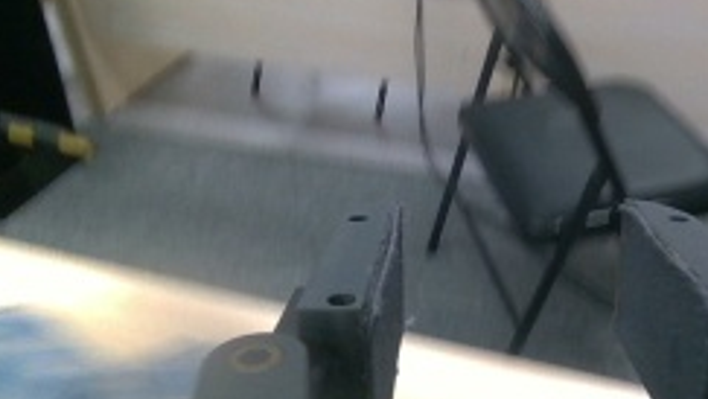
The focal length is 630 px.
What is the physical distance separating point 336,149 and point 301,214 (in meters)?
0.275

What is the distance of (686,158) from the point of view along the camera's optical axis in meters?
0.948

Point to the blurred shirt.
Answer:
(16, 388)

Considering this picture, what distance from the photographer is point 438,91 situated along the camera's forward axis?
1471 mm

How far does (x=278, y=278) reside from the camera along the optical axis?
55.13 inches

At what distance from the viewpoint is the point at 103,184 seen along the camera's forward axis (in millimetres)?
1694

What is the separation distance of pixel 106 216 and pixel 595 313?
1141mm

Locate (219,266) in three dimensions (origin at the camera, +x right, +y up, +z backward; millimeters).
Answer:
(-284, -147, -1441)

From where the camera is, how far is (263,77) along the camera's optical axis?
2098mm

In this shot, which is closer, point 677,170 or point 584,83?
point 584,83

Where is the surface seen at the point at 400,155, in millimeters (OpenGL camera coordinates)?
(133, 119, -1733)

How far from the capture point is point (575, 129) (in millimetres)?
1026

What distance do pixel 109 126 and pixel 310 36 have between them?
71.4 centimetres

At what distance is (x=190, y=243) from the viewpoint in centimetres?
150.9

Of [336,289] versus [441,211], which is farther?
[441,211]

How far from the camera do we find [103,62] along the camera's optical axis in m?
1.842

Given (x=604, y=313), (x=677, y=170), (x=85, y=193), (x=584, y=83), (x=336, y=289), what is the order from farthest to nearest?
1. (x=85, y=193)
2. (x=604, y=313)
3. (x=677, y=170)
4. (x=584, y=83)
5. (x=336, y=289)

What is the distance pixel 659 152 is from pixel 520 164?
0.770ft
